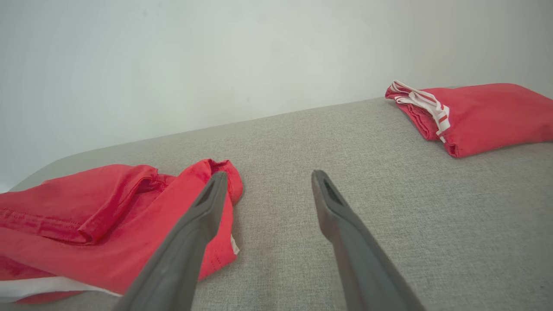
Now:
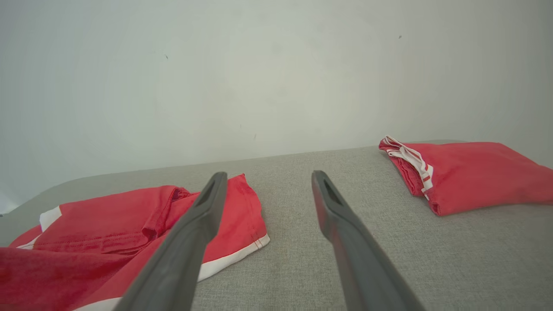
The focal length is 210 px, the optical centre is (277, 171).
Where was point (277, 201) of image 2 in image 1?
[278, 157]
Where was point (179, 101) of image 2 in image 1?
[164, 63]
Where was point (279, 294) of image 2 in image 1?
[288, 247]
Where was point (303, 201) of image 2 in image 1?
[307, 155]
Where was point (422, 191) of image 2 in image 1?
[437, 133]
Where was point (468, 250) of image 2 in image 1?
[491, 190]
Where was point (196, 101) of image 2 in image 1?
[182, 61]
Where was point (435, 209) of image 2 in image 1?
[452, 151]
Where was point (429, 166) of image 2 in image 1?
[445, 107]
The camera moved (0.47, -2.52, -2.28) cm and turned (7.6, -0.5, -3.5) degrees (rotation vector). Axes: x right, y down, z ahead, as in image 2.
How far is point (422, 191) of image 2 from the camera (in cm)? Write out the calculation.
In image 1: (437, 133)
Lens distortion: small
Corrected for the turn = (437, 133) rotated by (-7.6, 0.5, 3.5) degrees = (439, 171)
Disparity in y = 171 - 191 = -20 px
Pixels from centre = 171 - 171 = 0 px
Depth = (focal length * move down - pixels from centre * move ahead) / disparity = (210 * (-2.52) - 0 * (-2.28)) / (-20) = (-529.2 - 0) / (-20) = -529.2 / (-20) = 26.5 cm
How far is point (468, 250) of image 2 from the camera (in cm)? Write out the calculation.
In image 1: (491, 190)
Lens distortion: too large to triangulate
Depth: about 19.6 cm
